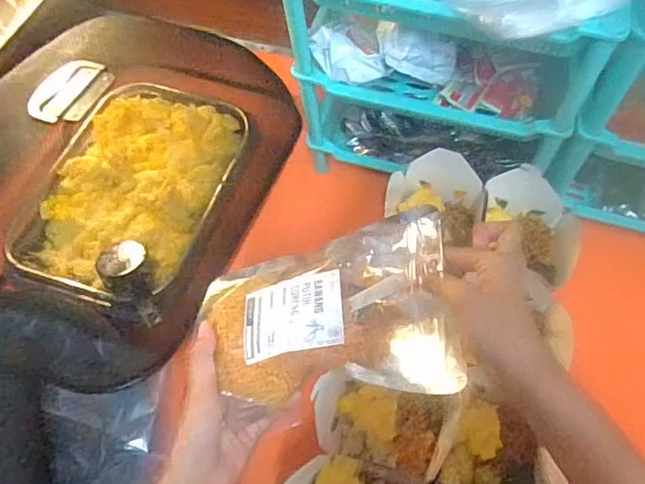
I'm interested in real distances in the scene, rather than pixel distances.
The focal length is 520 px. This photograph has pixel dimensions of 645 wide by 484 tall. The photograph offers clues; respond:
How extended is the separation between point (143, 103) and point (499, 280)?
549 mm

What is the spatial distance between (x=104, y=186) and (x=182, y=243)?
0.133 metres

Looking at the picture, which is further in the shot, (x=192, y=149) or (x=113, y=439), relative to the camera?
(x=192, y=149)

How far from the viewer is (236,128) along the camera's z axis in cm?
72.6

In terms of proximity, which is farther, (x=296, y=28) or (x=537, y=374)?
(x=296, y=28)

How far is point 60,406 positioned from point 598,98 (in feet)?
2.026

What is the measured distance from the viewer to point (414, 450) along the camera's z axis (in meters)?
0.534

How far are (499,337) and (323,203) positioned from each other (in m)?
0.402

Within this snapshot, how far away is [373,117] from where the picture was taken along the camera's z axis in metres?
0.666

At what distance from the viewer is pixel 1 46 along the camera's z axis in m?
0.697

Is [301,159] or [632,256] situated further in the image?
[301,159]

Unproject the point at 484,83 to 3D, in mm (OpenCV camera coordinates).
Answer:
(189, -186, 574)

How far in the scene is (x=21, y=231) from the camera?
26.64 inches

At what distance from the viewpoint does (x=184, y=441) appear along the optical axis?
1.429 ft

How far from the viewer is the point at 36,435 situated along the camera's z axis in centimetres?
57.9

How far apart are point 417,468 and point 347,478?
0.229 ft

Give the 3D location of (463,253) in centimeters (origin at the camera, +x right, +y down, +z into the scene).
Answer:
(11.1, 0.8, 39.7)

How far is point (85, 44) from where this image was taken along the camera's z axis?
680 millimetres

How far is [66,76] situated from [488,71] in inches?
18.43

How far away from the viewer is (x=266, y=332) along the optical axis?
1.435 feet

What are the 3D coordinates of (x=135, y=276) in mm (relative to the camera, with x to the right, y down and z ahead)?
(-210, 37, 636)

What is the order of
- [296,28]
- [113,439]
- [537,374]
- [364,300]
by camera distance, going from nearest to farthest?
[537,374] → [364,300] → [296,28] → [113,439]

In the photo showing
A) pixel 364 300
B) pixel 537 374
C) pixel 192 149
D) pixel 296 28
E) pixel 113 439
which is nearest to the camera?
pixel 537 374
